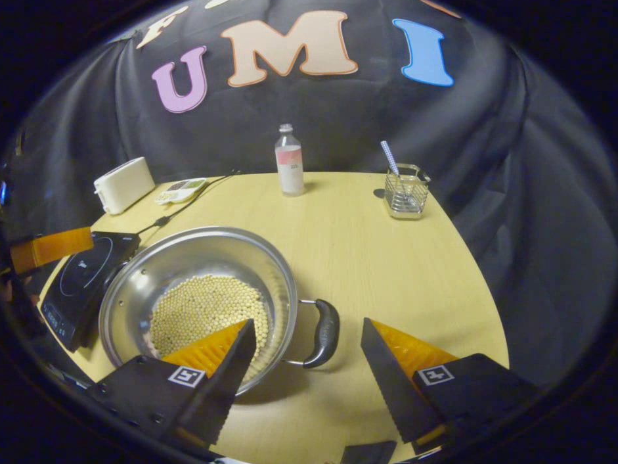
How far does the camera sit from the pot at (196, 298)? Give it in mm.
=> 273 millimetres
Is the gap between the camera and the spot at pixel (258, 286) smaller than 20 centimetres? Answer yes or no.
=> no
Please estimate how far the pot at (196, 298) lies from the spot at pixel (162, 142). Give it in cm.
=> 74.1 centimetres
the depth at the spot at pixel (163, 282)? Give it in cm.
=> 26.7 centimetres
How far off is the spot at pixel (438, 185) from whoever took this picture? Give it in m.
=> 0.615 metres
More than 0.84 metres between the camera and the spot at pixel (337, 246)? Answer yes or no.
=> no
